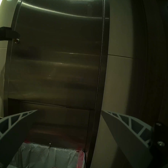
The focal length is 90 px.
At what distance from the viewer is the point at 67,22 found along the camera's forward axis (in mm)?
361

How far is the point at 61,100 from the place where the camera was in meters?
0.386

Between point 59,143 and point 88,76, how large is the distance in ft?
1.284

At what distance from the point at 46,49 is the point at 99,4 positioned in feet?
1.005

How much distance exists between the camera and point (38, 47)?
355mm

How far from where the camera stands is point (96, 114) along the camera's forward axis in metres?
0.408

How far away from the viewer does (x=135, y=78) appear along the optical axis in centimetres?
42.4

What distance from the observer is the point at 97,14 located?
37.0 cm

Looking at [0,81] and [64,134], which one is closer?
[0,81]

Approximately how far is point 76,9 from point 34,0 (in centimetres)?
20.6

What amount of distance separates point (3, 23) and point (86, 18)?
0.391 meters

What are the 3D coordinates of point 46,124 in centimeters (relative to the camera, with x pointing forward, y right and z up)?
(40.7, -17.4, -19.1)

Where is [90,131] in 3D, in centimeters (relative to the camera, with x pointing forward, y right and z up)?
(44.0, 3.6, -23.1)

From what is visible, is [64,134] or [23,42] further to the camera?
[64,134]

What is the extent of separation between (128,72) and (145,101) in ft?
0.503

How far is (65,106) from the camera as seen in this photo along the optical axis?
394 mm

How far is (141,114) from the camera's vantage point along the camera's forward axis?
420 millimetres

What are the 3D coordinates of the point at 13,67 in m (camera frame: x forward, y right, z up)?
(0.349, -0.300, 0.075)

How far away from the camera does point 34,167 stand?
509mm

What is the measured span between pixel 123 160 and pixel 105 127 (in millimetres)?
263
